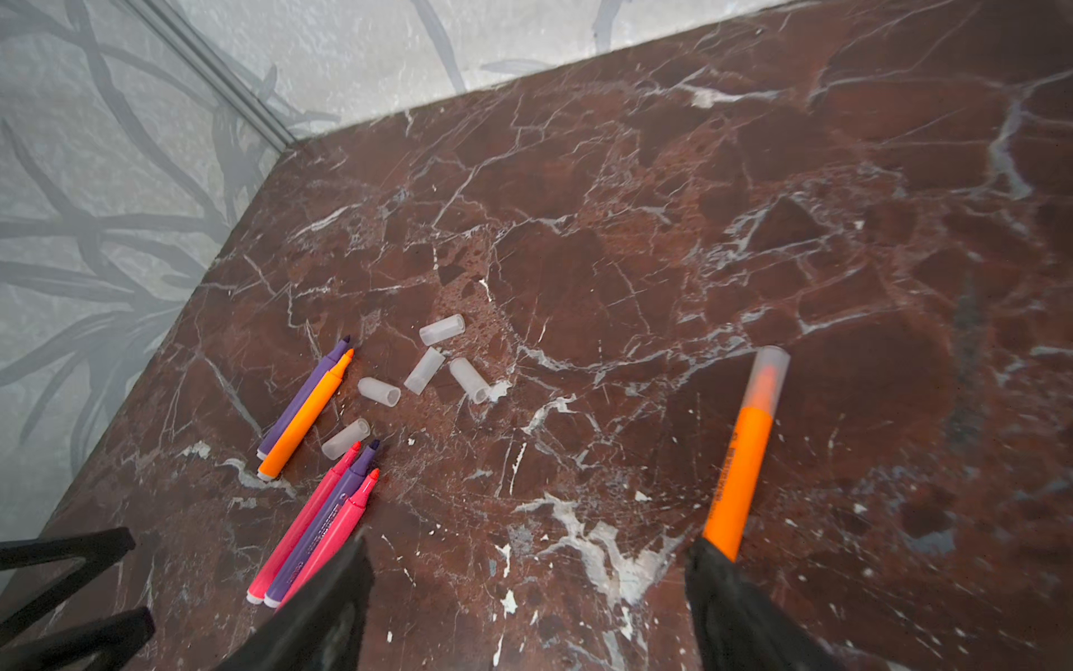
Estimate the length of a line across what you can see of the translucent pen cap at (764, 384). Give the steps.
Actual span: about 3.6 cm
Edges: (758, 408), (776, 347)
Span in the image = sqrt((776 - 758)^2 + (408 - 347)^2) = 64 px
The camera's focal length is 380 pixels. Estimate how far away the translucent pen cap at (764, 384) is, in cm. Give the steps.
Distance from the camera = focal length * actual span / span in the image = 380 * 3.6 / 64 = 21.4 cm
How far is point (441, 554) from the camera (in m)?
0.24
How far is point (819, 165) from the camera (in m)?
0.26
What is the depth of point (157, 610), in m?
0.32
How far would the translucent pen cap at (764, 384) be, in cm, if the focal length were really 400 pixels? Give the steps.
Distance from the camera = focal length * actual span / span in the image = 400 * 3.6 / 64 = 22.5 cm
